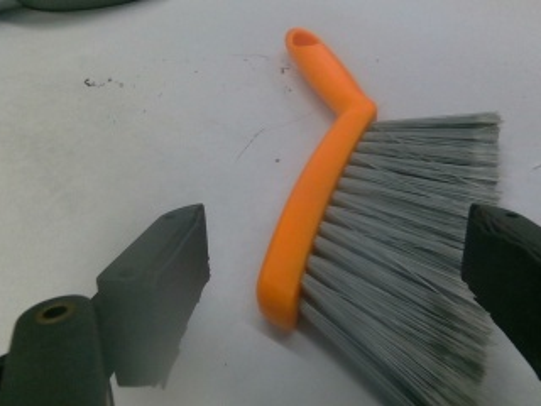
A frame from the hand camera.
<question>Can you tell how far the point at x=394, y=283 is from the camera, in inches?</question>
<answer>Approximately 4.7 in.</answer>
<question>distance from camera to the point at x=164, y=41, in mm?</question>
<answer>Around 283 mm.</answer>
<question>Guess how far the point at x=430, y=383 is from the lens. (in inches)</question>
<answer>4.1 in, roughly.</answer>
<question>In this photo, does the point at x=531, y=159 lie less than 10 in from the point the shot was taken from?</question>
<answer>yes</answer>
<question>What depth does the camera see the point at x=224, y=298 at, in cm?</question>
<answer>Depth: 13.9 cm.</answer>
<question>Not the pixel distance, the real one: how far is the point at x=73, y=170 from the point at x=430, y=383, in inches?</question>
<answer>approx 7.4 in</answer>
